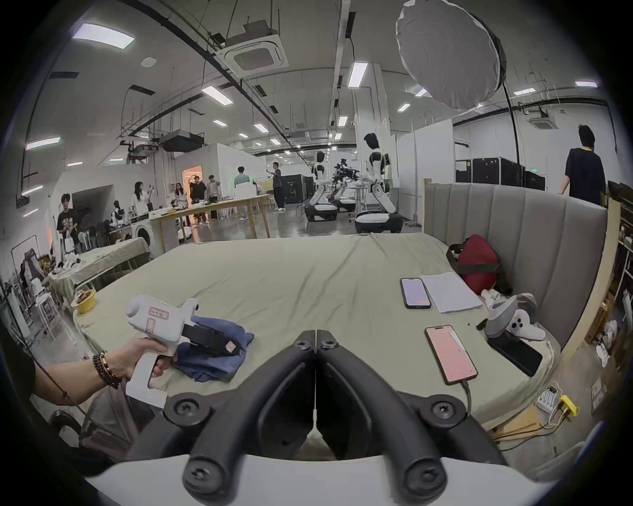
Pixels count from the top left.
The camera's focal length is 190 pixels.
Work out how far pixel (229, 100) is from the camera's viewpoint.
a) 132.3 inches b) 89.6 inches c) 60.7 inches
a) 132.3 inches
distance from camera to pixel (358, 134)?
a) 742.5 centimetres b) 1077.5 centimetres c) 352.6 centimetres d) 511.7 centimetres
d) 511.7 centimetres
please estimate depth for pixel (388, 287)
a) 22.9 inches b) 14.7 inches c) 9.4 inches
a) 22.9 inches
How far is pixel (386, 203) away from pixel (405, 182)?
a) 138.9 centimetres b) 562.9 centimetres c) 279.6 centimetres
a) 138.9 centimetres
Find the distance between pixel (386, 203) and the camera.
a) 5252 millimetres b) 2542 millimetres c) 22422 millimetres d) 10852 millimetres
b) 2542 millimetres
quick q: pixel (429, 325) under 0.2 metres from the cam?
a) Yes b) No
b) No
